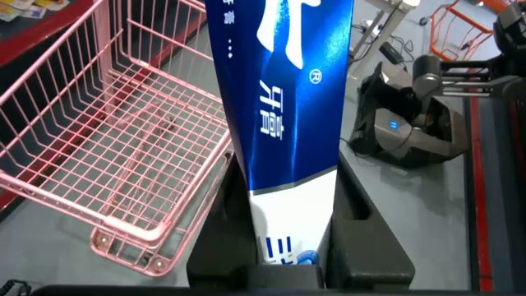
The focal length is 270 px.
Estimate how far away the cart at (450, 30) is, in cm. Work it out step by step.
Real size ≈ 49.5 cm
Edge pixels: (433, 14), (473, 52)
Size in the image = √((473 − 433)² + (52 − 14)²) = 55 px
Depth = focal length × real size ÷ size in the image = 270 × 49.5 ÷ 55 = 243.0 cm
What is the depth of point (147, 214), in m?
1.074
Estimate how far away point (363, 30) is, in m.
2.148
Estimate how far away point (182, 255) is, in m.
1.032
